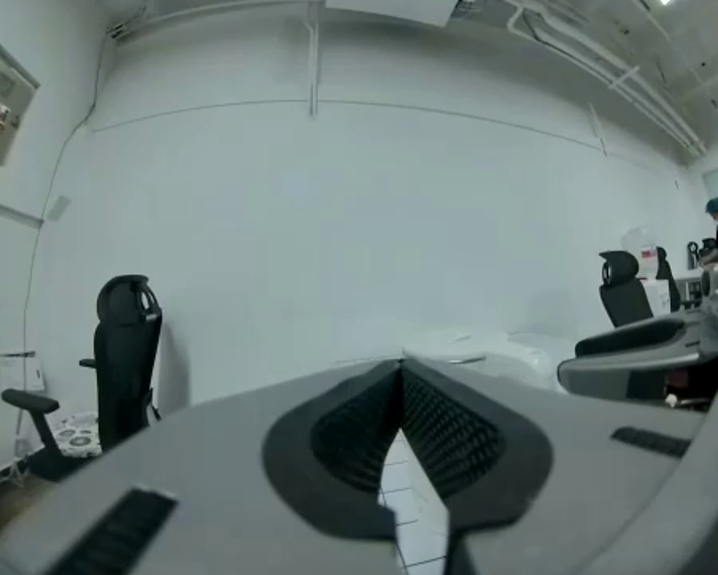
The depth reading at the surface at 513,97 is 45 inches.
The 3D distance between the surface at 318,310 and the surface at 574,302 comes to 61 inches.
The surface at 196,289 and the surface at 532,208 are 73 inches apart.
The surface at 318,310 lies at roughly 42 inches from the camera.
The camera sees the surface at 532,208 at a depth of 46 inches.
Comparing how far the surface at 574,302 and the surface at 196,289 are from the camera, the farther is the surface at 574,302.
